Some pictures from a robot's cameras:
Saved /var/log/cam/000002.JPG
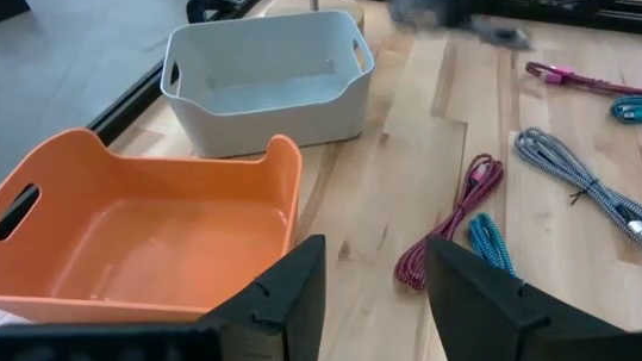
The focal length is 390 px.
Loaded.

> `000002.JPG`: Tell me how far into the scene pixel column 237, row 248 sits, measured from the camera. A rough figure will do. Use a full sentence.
The scene depth at pixel column 237, row 248 is 320 millimetres.
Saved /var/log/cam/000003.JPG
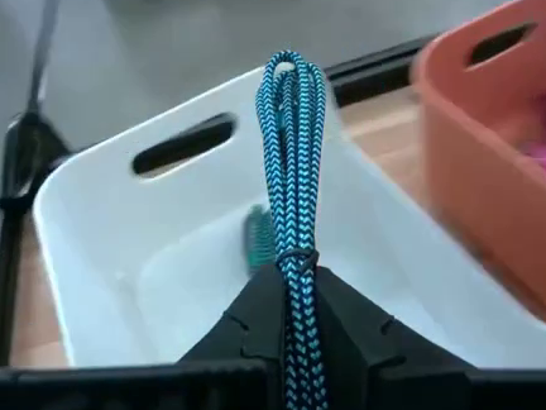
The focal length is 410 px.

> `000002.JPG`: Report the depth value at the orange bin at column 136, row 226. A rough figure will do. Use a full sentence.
Looking through the camera, the orange bin at column 136, row 226 is about 338 millimetres away.
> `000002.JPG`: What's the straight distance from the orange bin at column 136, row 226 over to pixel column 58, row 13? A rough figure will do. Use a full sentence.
Taking depth into account, the orange bin at column 136, row 226 and pixel column 58, row 13 are 3152 millimetres apart.
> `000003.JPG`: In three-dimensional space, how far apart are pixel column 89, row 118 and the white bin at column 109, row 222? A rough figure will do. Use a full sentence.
The segment joining pixel column 89, row 118 and the white bin at column 109, row 222 has a length of 1785 millimetres.
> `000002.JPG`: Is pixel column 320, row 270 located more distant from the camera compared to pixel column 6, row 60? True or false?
false
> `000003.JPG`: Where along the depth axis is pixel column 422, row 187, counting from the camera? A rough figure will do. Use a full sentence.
Pixel column 422, row 187 has a depth from the camera of 242 millimetres.
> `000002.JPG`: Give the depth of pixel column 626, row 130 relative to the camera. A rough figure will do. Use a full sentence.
The picture puts pixel column 626, row 130 at a depth of 397 millimetres.
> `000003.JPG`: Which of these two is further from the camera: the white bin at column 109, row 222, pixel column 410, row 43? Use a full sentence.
Of the white bin at column 109, row 222 and pixel column 410, row 43, the more remote from the camera is pixel column 410, row 43.
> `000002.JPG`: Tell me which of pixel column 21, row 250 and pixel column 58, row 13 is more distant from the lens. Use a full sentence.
Of pixel column 21, row 250 and pixel column 58, row 13, the more remote from the camera is pixel column 58, row 13.
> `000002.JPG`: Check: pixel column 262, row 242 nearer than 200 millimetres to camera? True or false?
false
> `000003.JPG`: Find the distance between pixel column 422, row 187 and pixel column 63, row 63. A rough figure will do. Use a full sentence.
The direct distance between pixel column 422, row 187 and pixel column 63, row 63 works out to 2311 millimetres.
